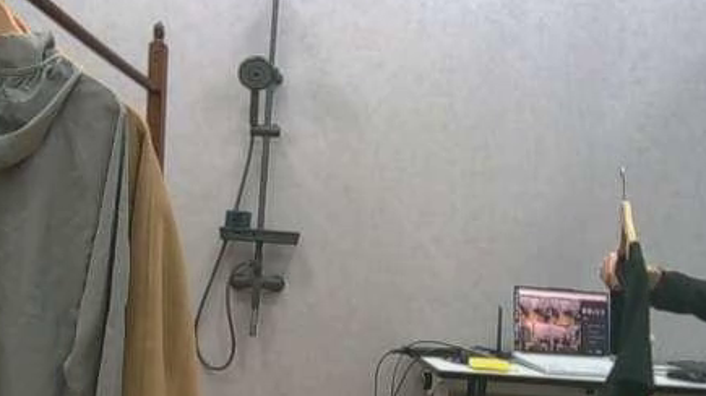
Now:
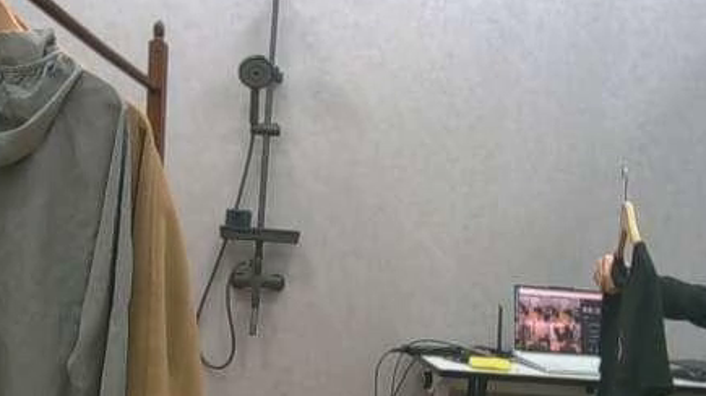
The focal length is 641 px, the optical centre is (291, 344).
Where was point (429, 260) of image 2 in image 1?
[428, 261]
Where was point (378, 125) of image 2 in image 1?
[378, 126]
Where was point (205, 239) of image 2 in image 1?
[205, 240]
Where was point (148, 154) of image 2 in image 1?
[146, 158]
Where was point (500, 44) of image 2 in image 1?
[500, 45]
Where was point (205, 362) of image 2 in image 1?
[204, 363]
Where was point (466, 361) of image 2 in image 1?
[466, 362]
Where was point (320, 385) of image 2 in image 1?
[320, 386]
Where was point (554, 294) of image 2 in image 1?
[554, 295]
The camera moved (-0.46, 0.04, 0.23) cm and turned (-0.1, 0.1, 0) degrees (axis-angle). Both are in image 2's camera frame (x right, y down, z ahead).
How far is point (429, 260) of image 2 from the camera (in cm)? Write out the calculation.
In image 1: (428, 261)
Lens distortion: small
Without the rotation = (428, 261) rotated by (0.1, -0.1, 0) degrees = (427, 260)
Parallax in x = 427 - 429 = -2 px, too small to triangulate
Depth by eye: about 232.8 cm
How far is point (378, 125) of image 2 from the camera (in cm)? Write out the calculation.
In image 1: (378, 126)
Lens distortion: small
Without the rotation = (378, 126) rotated by (0.1, -0.1, 0) degrees = (377, 125)
Parallax in x = 377 - 378 = -1 px, too small to triangulate
Depth by eye: about 226.9 cm
